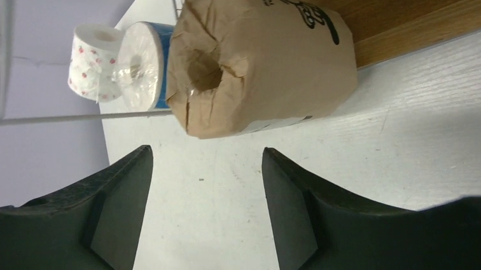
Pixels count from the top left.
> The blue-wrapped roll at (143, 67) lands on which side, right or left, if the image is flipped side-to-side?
Right
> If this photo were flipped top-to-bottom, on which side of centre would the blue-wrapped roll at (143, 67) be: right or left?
Left
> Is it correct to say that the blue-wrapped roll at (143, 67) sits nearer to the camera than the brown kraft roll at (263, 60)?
No
